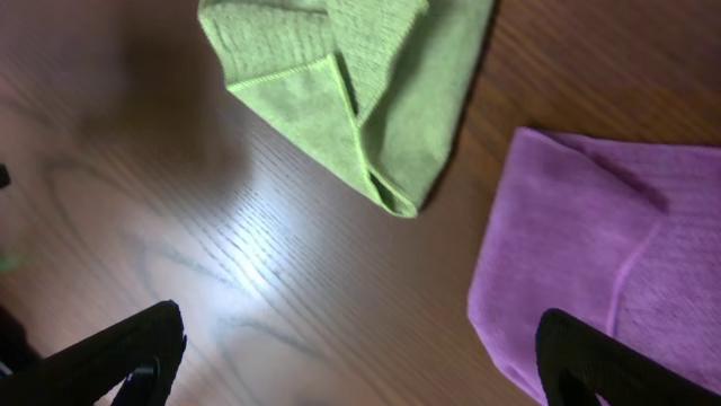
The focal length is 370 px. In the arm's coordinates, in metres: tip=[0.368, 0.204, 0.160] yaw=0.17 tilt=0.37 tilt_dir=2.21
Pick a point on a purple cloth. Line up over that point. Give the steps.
Purple cloth: pixel (602, 247)
Going straight down, the gripper lands at: (400, 226)
Error right in the image ≈ 0.128 m
Error up in the image ≈ -0.008 m
Image right, in the arm's axes = (cos(yaw), sin(yaw)) = (cos(0.17), sin(0.17)) = (0.986, 0.169)
Image up, in the arm's axes = (-sin(yaw), cos(yaw)) = (-0.169, 0.986)
Move = error right × image right + error up × image up = 0.128 × (0.986, 0.169) + (-0.008) × (-0.169, 0.986) = (0.128, 0.014) m
Goal = tip + move = (0.368, 0.204) + (0.128, 0.014) = (0.496, 0.218) m
Length of the move = √(0.128² + 0.014²) = 0.129 m
Already lined up (within 0.02 m)? 0.129 ≥ 0.02, so no
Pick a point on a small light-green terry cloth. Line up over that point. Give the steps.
Small light-green terry cloth: pixel (349, 69)
Going straight down, the gripper lands at: (400, 226)
Error right in the image ≈ -0.033 m
Error up in the image ≈ 0.105 m
Image right, in the arm's axes = (cos(yaw), sin(yaw)) = (cos(0.17), sin(0.17)) = (0.986, 0.169)
Image up, in the arm's axes = (-sin(yaw), cos(yaw)) = (-0.169, 0.986)
Move = error right × image right + error up × image up = -0.033 × (0.986, 0.169) + 0.105 × (-0.169, 0.986) = (-0.050, 0.098) m
Goal = tip + move = (0.368, 0.204) + (-0.050, 0.098) = (0.318, 0.302) m
Length of the move = √((-0.050)² + 0.098²) = 0.110 m
Already lined up (within 0.02 m)? 0.110 ≥ 0.02, so no
